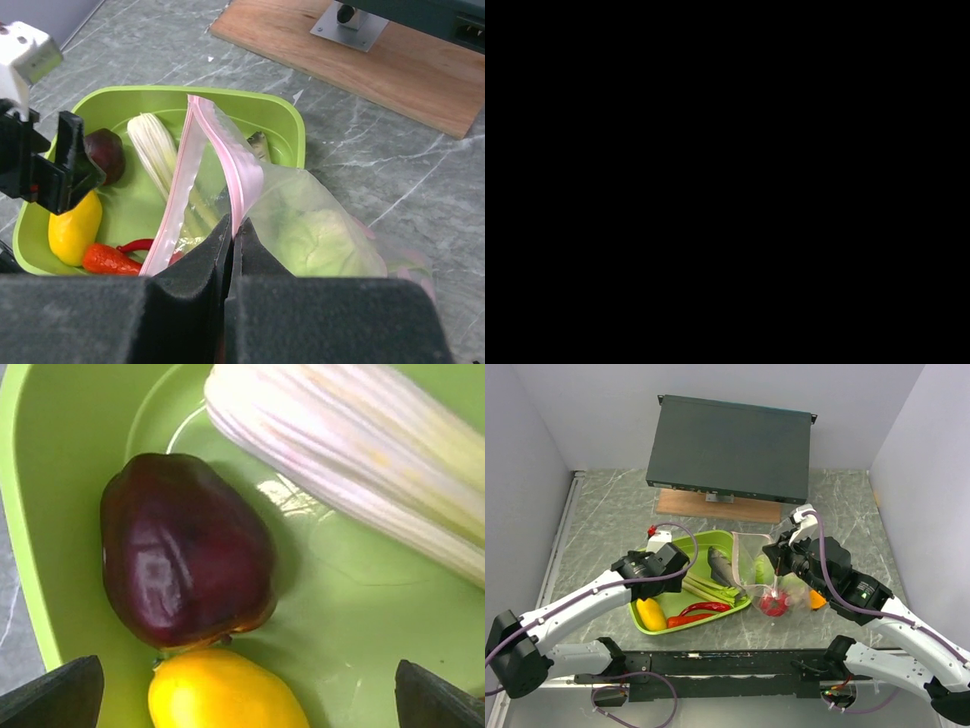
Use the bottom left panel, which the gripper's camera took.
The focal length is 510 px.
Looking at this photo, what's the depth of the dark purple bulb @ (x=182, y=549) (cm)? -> 18.4 cm
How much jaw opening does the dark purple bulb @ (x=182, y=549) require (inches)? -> 2.6 in
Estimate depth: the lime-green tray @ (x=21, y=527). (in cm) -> 18.5 cm
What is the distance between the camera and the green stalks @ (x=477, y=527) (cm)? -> 19.4 cm
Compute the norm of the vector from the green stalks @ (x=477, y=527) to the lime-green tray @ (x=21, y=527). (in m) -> 0.171 m
